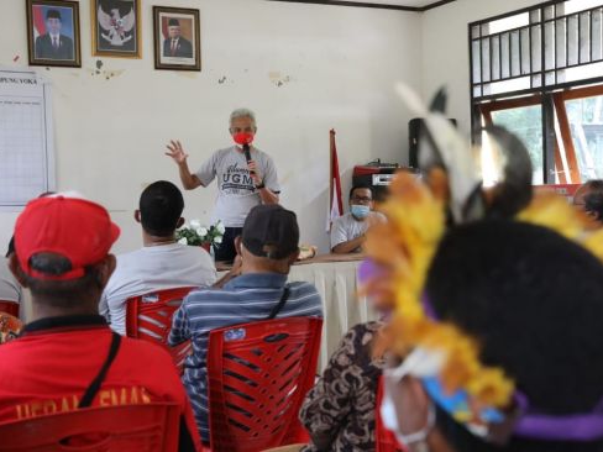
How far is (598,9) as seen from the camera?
5477mm

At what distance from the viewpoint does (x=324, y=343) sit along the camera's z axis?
428 cm

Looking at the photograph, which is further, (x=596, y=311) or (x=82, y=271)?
(x=82, y=271)

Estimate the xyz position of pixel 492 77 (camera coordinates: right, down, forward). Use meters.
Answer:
(1.69, -1.32, 6.40)

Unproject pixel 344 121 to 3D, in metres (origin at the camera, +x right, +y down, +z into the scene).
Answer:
(0.39, -0.97, 6.67)

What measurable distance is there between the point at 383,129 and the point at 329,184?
2.69ft

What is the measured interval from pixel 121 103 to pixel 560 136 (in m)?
3.57

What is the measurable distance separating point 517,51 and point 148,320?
4.71 m

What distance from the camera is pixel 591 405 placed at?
647 millimetres

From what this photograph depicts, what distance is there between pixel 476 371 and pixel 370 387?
85 centimetres

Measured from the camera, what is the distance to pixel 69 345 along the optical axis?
4.27ft

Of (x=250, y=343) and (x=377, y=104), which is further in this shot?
(x=377, y=104)

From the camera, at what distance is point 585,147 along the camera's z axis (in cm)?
581

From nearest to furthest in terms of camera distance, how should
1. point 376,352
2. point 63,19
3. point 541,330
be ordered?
point 541,330 → point 376,352 → point 63,19

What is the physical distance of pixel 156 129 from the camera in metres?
5.82

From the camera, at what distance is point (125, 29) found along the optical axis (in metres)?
5.62

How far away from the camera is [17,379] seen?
1.24 m

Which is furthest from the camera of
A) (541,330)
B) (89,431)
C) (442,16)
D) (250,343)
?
(442,16)

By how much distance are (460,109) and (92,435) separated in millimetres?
5977

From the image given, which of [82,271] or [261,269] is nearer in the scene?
[82,271]

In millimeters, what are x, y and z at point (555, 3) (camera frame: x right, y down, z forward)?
(2023, -1778, 5790)

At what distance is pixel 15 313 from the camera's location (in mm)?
2636

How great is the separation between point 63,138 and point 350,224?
7.55 feet
